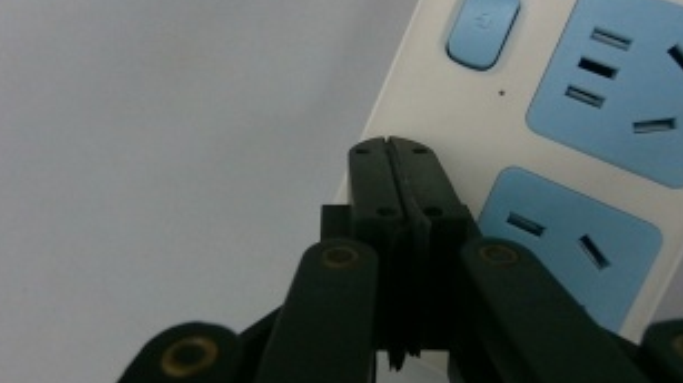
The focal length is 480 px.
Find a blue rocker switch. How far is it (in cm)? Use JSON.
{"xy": [483, 23], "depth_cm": 10.2}
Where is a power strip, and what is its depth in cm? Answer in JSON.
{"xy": [646, 54], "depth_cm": 9.6}
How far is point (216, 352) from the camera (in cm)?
5.6
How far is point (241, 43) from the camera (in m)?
0.15
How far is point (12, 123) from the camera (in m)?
0.17
